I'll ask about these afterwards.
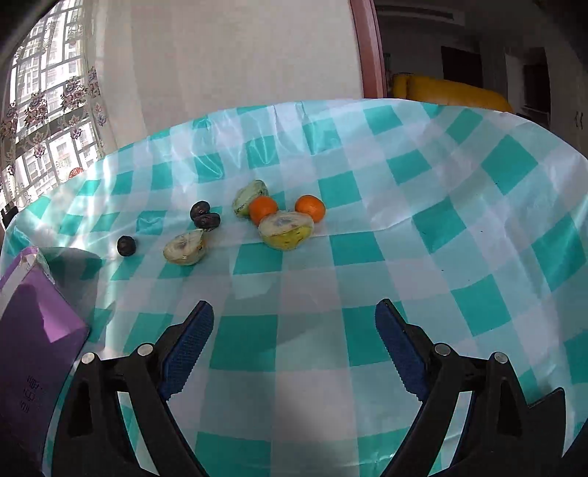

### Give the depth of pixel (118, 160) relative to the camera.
37.8 cm

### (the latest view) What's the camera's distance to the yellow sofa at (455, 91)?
78.2 cm

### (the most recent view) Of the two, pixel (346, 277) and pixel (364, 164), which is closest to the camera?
pixel (346, 277)

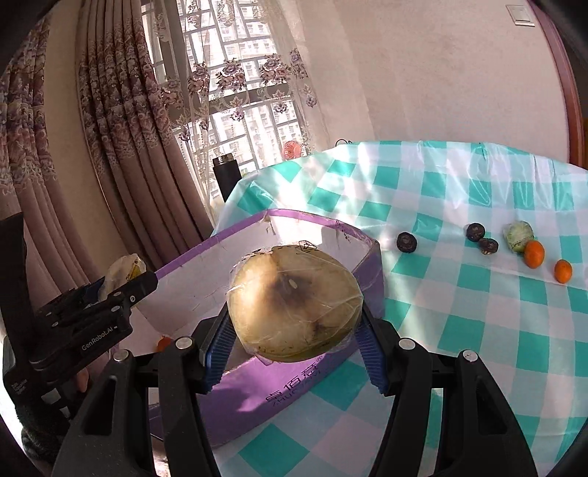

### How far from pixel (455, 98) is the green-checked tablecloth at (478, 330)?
85.7 cm

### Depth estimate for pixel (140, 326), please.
28.2 cm

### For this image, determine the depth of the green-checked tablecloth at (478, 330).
19.4 cm

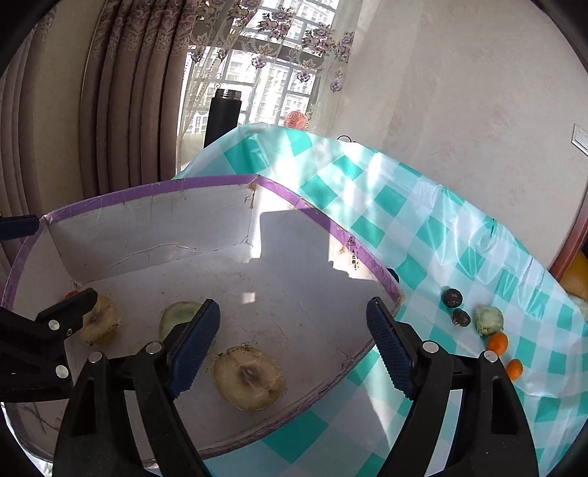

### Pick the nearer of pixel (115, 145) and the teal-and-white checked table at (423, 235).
the teal-and-white checked table at (423, 235)

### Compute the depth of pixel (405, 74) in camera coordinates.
60.1 cm

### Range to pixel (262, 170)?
32.0 cm

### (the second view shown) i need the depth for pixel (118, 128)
54.0 cm

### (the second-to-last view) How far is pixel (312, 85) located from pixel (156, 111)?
77.5 cm

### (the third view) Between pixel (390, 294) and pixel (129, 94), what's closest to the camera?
pixel (390, 294)

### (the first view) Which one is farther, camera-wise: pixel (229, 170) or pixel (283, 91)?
pixel (283, 91)

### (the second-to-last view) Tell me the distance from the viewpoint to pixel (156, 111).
59.5 cm

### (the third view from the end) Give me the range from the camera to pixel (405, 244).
24.3 cm

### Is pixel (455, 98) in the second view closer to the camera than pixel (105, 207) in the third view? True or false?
false

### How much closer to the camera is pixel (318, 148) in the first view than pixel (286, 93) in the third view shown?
62.3 cm

